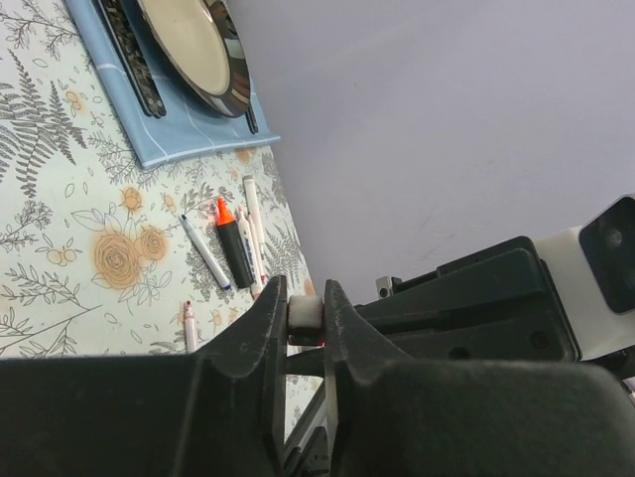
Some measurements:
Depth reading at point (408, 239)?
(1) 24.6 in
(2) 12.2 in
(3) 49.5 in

(1)

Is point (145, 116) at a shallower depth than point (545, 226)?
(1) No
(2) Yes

(2)

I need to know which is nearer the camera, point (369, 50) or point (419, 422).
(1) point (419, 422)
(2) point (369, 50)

(1)

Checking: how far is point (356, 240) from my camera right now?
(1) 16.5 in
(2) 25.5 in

(2)

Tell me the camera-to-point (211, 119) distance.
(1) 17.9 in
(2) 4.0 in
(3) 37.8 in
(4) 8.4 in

(1)

